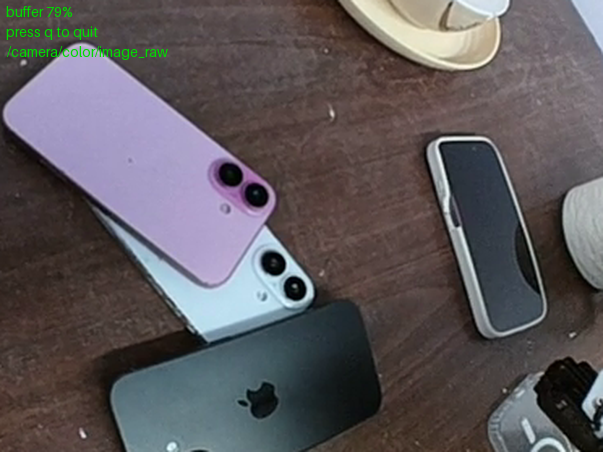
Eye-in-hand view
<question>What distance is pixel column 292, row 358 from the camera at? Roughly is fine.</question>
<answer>28 centimetres</answer>
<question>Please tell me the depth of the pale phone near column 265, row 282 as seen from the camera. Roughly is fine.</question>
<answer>29 centimetres</answer>
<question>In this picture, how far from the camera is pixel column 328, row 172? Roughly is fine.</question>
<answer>35 centimetres</answer>
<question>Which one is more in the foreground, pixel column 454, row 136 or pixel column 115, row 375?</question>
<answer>Pixel column 115, row 375</answer>
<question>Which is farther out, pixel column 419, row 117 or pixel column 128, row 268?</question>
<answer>Pixel column 419, row 117</answer>
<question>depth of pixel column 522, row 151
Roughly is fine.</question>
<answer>46 centimetres</answer>
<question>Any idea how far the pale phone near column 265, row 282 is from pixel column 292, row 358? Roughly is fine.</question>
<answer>4 centimetres</answer>
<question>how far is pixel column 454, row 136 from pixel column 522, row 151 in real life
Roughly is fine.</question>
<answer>11 centimetres</answer>
